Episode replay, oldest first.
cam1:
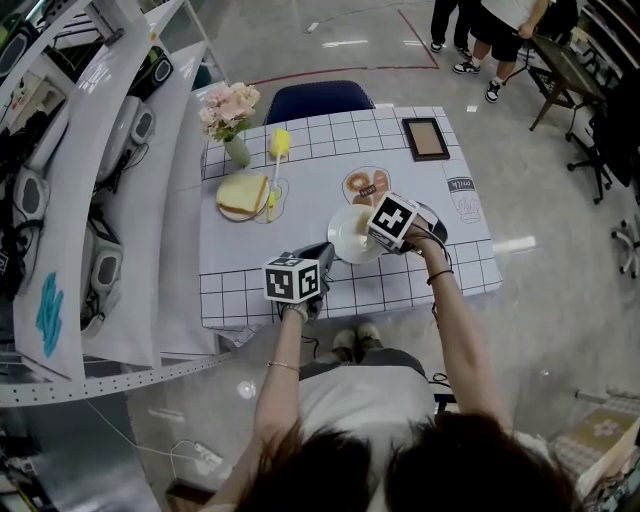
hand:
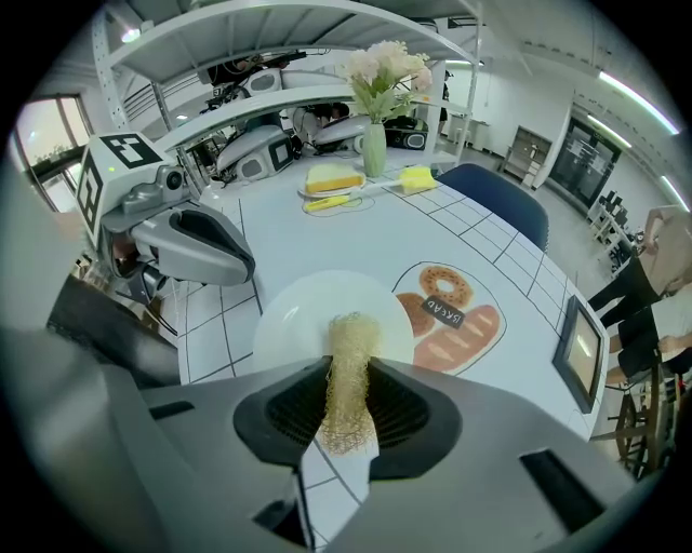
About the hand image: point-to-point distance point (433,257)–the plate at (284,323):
20.2 centimetres
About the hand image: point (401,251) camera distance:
21.9 centimetres
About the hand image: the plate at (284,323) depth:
15.9 centimetres
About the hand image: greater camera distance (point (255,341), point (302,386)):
point (255,341)
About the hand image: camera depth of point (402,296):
17.9 centimetres
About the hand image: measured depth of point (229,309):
17.8 centimetres
